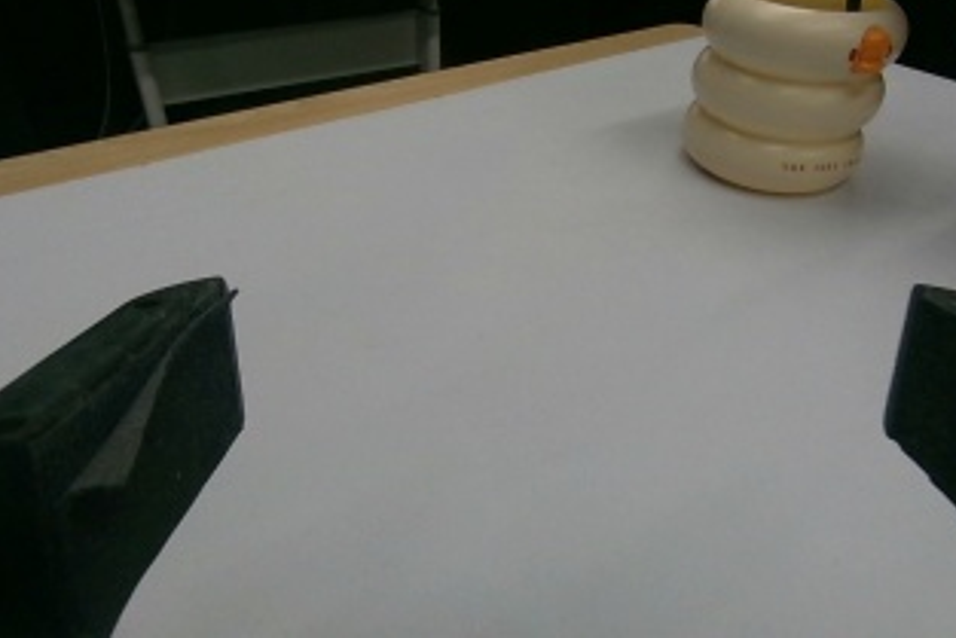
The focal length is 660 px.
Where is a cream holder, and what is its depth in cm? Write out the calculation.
Pixel: (789, 87)
Edges: (694, 67), (881, 100)
Apparent size = √((881 − 694)² + (100 − 67)²) = 190 px
True size ≈ 9.6 cm
Distance = focal length × true size / apparent size = 660 × 9.6 / 190 = 33.3 cm
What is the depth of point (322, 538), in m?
0.190
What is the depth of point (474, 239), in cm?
32.5
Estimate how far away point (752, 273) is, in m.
0.310
